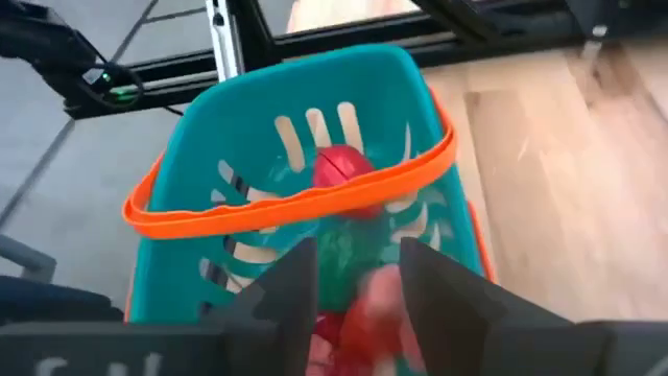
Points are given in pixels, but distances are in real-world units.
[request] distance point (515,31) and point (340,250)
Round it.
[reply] Close to 27 cm.
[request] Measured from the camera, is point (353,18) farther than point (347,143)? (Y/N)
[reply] Y.
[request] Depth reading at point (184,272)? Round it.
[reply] 19 cm.
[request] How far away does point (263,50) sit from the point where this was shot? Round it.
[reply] That's 33 cm.
